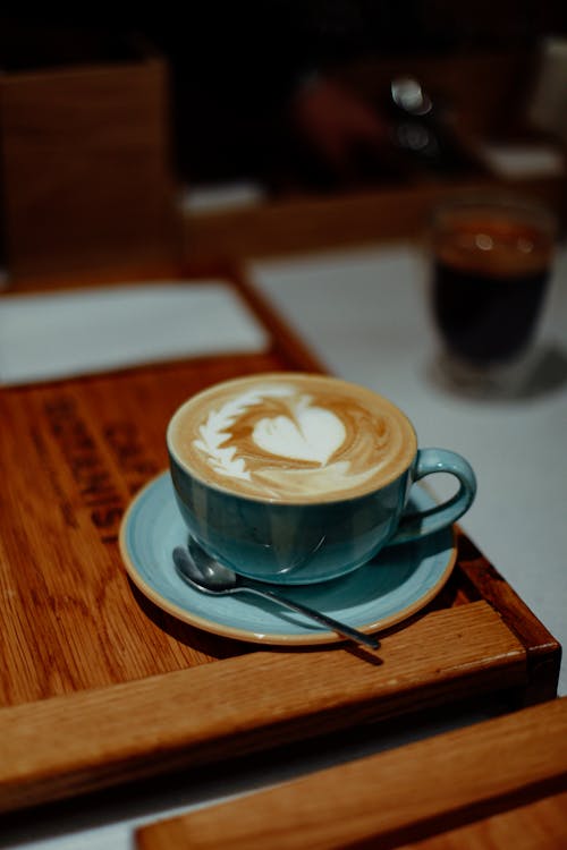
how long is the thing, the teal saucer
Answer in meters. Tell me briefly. Maybe 0.134 m.
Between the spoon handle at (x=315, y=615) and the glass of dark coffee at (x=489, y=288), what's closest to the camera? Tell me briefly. Closer: the spoon handle
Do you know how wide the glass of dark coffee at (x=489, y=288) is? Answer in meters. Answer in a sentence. My estimate is 0.067 m.
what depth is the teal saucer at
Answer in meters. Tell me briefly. 0.607 m.
